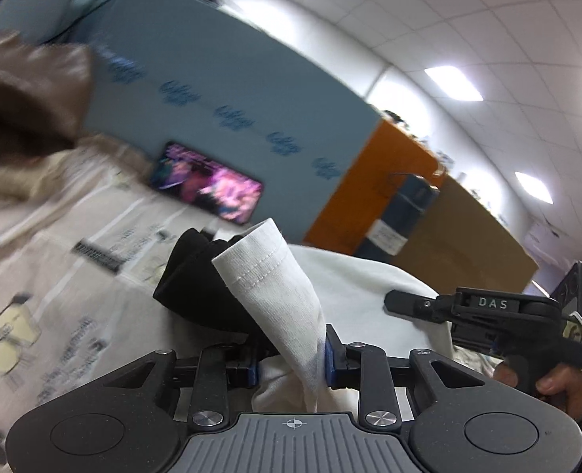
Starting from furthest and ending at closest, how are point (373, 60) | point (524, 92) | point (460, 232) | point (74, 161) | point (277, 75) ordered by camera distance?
point (373, 60), point (524, 92), point (460, 232), point (277, 75), point (74, 161)

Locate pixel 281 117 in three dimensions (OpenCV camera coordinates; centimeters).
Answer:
(-1.4, -17.3, 40.5)

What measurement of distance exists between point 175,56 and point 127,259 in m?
0.28

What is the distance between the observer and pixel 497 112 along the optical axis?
2.68 m

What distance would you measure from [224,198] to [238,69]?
0.19 m

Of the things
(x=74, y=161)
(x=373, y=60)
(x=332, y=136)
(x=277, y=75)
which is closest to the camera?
(x=74, y=161)

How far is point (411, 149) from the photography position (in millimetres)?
512

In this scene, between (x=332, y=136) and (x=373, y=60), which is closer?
(x=332, y=136)

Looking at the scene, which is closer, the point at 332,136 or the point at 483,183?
the point at 332,136

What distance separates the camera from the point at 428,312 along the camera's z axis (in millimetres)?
184

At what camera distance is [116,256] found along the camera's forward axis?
21.1 cm

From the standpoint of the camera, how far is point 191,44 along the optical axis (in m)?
0.32

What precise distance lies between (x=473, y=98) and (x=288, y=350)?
3.95 metres

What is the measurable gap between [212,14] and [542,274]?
22.854 feet

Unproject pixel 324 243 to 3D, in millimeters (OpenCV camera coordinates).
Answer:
(66, 14, 574)

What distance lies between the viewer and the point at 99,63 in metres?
0.28

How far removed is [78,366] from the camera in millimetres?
116

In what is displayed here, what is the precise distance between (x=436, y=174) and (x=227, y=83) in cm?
39.2

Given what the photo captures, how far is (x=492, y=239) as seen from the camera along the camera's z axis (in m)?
0.58

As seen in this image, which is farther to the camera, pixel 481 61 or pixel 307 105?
pixel 481 61

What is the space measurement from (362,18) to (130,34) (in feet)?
11.60

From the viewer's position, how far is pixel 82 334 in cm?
13.4

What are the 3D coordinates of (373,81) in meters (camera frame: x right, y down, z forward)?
(1.131, -2.191, 3.607)
